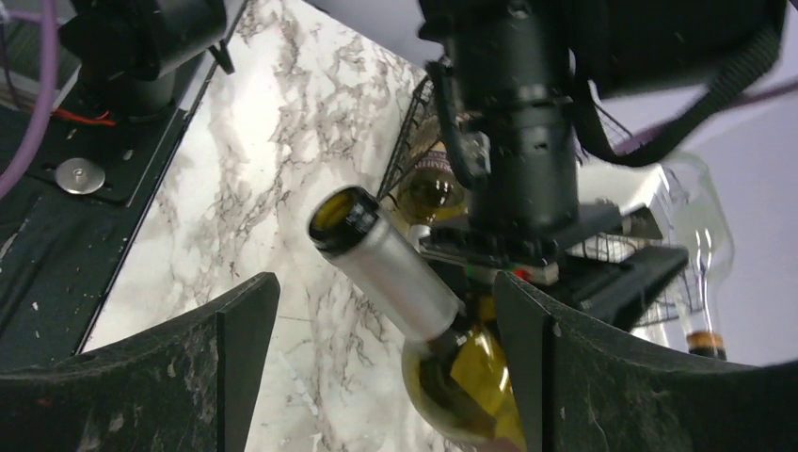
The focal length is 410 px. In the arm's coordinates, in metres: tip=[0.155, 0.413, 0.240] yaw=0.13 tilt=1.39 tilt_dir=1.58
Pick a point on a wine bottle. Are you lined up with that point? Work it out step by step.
Wine bottle: pixel (455, 376)
Where the gripper would land if it went straight down: (384, 281)
Offset right in the image ≈ 0.048 m
Offset up in the image ≈ -0.027 m
Image right, in the arm's axes = (cos(yaw), sin(yaw)) = (cos(0.13), sin(0.13)) = (0.992, 0.130)
Image up, in the arm's axes = (-sin(yaw), cos(yaw)) = (-0.130, 0.992)
Move = offset right · image right + offset up · image up = 0.048 · (0.992, 0.130) + (-0.027) · (-0.130, 0.992) = (0.051, -0.021) m
Goal = tip + move = (0.155, 0.413) + (0.051, -0.021) = (0.206, 0.392) m
Length of the move = √(0.051² + (-0.021)²) = 0.055 m
Lined up (within 0.02 m)? 0.055 ≥ 0.02, so no
